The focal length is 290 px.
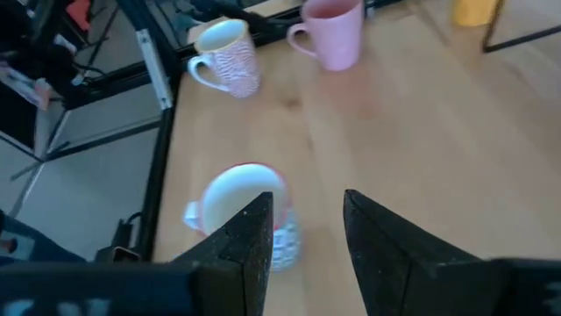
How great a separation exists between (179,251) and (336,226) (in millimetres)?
200

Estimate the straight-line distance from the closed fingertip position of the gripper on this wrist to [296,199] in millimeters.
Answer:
251

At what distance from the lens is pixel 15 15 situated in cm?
54.7

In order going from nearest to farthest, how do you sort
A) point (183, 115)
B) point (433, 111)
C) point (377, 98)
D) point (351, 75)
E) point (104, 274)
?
point (104, 274) → point (433, 111) → point (377, 98) → point (351, 75) → point (183, 115)

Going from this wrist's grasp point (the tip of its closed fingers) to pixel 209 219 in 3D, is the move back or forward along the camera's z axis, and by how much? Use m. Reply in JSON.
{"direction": "forward", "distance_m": 0.147}

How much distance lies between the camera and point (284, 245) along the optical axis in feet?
0.839

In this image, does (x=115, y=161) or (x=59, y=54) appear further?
(x=115, y=161)

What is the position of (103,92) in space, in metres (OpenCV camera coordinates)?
(-0.396, -0.148, 0.638)

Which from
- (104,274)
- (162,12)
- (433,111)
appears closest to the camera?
(104,274)

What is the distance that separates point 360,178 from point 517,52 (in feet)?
0.963

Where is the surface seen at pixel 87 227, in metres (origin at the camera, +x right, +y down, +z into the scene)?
(-1.066, 0.382, 1.565)

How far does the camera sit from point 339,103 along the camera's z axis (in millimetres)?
433

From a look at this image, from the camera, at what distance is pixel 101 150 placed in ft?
6.379

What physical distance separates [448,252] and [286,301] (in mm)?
265

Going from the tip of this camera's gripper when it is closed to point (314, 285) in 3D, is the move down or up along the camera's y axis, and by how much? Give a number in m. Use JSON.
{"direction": "down", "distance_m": 0.113}

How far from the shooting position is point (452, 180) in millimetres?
317

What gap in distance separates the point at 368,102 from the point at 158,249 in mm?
356

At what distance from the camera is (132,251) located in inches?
14.56

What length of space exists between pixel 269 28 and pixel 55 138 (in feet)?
7.781

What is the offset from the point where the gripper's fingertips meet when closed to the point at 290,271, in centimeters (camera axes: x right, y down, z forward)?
(0.1, 10.4, 20.0)

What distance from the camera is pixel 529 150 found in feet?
1.025

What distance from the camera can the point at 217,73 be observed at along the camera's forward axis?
1.512ft

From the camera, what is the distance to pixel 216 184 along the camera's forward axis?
272 millimetres

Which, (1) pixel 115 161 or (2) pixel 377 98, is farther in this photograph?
(1) pixel 115 161

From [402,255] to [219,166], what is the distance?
383mm

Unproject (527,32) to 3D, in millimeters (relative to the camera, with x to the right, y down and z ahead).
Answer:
(358, -182, 411)

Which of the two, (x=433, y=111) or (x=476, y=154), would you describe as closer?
(x=476, y=154)
